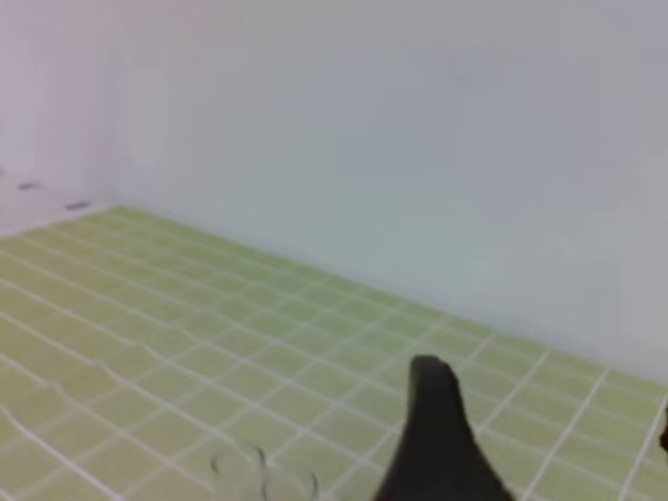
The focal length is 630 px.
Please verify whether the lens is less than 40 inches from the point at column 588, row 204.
Yes.
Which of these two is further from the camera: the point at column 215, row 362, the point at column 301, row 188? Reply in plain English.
As for the point at column 215, row 362 and the point at column 301, row 188, the farther away is the point at column 301, row 188.
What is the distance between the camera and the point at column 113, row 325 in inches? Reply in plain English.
The point at column 113, row 325 is at a depth of 22.2 inches.
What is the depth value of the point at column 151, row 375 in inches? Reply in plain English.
Along the camera's viewing axis, the point at column 151, row 375 is 19.3 inches out.
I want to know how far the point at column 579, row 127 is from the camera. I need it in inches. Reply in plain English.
In camera coordinates, the point at column 579, row 127 has a depth of 19.6 inches.
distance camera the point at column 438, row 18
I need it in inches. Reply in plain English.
In this image, the depth of the point at column 438, row 18 is roughly 21.3 inches.
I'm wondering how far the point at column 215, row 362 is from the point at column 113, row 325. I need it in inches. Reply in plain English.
Straight-line distance, the point at column 113, row 325 to the point at column 215, row 362: 4.6 inches.
